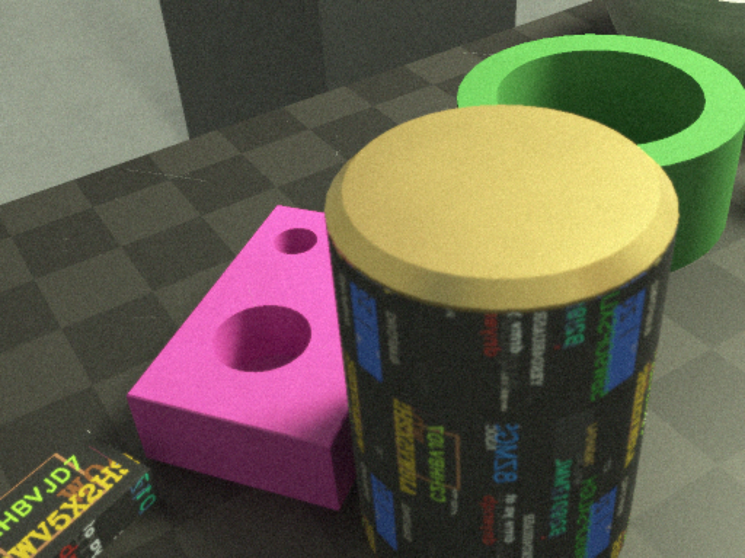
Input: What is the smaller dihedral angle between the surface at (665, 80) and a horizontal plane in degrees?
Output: 90°
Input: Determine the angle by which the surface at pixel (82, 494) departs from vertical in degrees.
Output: 90°
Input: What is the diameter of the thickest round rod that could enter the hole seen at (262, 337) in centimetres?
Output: 3.1 cm
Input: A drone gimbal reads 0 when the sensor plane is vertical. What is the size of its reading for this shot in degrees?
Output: 39°
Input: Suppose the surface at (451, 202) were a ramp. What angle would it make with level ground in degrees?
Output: 0°
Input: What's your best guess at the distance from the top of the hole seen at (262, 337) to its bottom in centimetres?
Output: 2.2 cm
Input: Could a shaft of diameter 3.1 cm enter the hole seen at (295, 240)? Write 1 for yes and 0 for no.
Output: 0
